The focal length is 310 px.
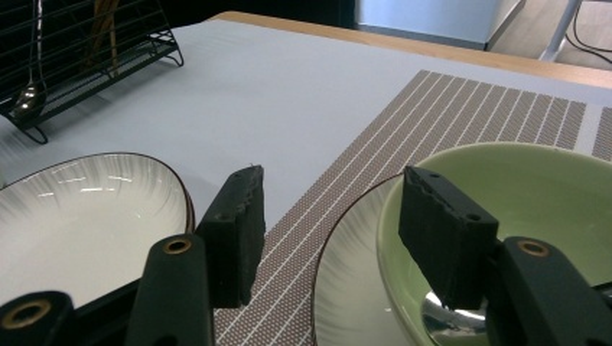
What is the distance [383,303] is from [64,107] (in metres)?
0.378

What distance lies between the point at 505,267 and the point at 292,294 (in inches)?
5.63

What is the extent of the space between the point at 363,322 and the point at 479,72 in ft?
0.975

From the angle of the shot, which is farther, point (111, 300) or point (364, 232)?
point (364, 232)

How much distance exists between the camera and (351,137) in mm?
283

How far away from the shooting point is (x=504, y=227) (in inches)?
6.53

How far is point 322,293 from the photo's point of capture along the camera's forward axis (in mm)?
156

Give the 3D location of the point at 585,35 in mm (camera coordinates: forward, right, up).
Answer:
(1634, 1468, 717)

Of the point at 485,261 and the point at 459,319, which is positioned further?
the point at 459,319

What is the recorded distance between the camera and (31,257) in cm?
21.7

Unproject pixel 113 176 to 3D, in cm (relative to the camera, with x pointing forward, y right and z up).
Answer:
(24.4, -15.0, -0.4)

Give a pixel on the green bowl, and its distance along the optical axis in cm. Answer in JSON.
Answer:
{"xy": [527, 202], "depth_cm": 15.7}

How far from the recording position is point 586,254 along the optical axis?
0.145 m

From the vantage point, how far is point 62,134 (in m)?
0.348

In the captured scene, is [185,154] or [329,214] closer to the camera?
[329,214]

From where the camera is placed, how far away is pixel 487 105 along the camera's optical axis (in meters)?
0.291

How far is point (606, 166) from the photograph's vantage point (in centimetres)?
13.5

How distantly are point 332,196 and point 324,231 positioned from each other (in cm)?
3.2
